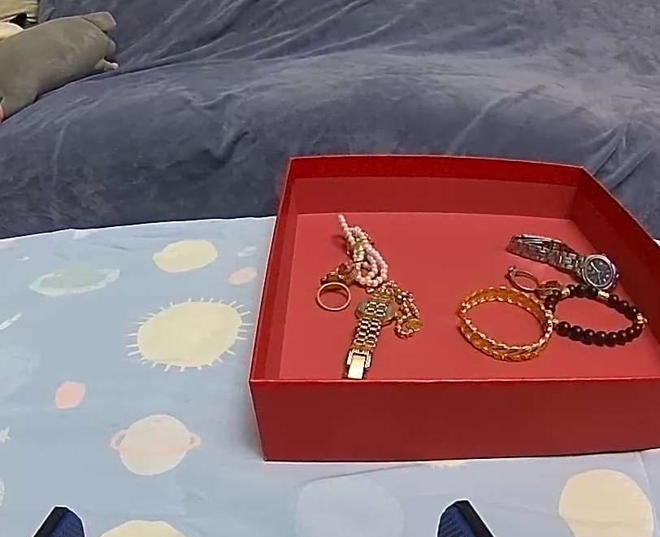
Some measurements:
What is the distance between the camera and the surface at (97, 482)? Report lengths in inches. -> 7.6 inches
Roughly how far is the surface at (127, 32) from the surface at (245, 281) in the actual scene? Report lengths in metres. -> 1.236 metres
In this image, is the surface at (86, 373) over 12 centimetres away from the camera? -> yes
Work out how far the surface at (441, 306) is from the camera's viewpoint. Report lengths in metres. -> 0.299 metres
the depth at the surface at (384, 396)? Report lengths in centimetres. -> 18.2 centimetres
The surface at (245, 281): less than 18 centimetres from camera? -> no
